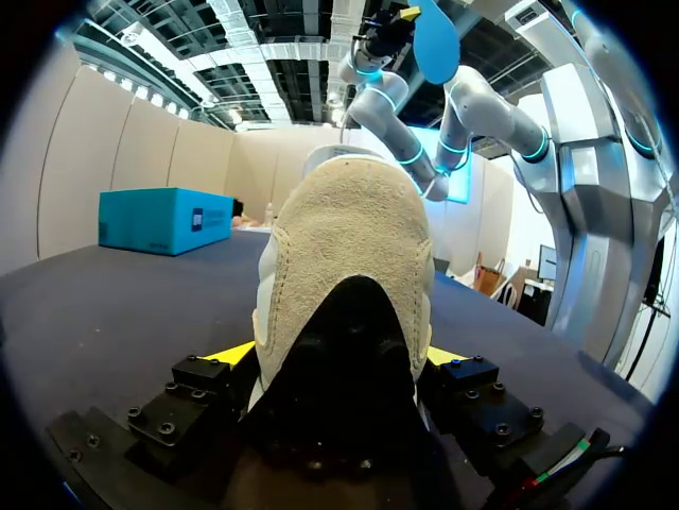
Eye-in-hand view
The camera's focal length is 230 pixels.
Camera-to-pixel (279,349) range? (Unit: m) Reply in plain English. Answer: The z-distance from the camera to pixel (279,349) is 0.074 m.
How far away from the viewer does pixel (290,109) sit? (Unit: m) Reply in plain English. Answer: The camera sees pixel (290,109) at a depth of 4.563 m.
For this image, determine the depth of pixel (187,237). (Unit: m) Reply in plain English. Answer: The distance between the lens and pixel (187,237) is 0.420 m.
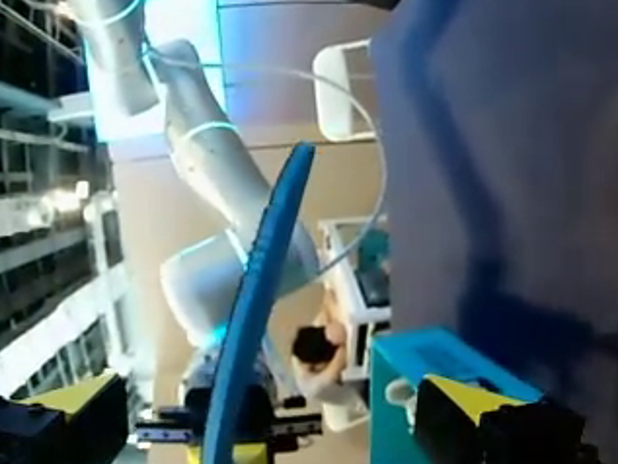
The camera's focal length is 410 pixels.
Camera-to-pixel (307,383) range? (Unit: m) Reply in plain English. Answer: The z-distance from the camera to pixel (307,383) is 1.958 m.
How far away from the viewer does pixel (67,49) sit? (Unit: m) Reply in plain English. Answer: The camera sees pixel (67,49) at a depth of 5.644 m.
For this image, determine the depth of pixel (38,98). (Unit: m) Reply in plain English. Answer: The distance between the lens and pixel (38,98) is 4.900 m.
